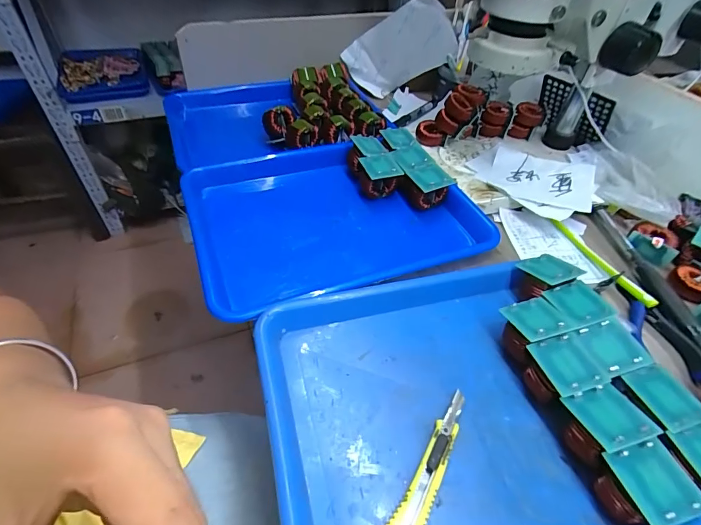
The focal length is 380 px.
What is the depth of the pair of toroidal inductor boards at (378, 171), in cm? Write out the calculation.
Endpoints: (351, 137), (391, 193)
True size ≈ 9.4 cm
Size in pixels = √((391 - 351)² + (193 - 137)²) = 69 px
Distance from the camera = focal length · true size / size in pixels = 380 · 9.4 / 69 = 51.8 cm
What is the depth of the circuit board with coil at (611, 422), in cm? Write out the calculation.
Endpoints: (567, 446), (646, 415)
True size ≈ 6.6 cm
Size in pixels = √((646 - 567)² + (446 - 415)²) = 85 px
Distance from the camera = focal length · true size / size in pixels = 380 · 6.6 / 85 = 29.5 cm
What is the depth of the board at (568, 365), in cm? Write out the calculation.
Endpoints: (526, 346), (610, 381)
True size ≈ 7.7 cm
Size in pixels = √((610 - 526)² + (381 - 346)²) = 91 px
Distance from the camera = focal length · true size / size in pixels = 380 · 7.7 / 91 = 32.2 cm
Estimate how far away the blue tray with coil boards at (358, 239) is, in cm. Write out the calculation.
Endpoints: (201, 288), (498, 229)
True size ≈ 37.3 cm
Size in pixels = √((498 - 201)² + (288 - 229)²) = 303 px
Distance from the camera = focal length · true size / size in pixels = 380 · 37.3 / 303 = 46.8 cm
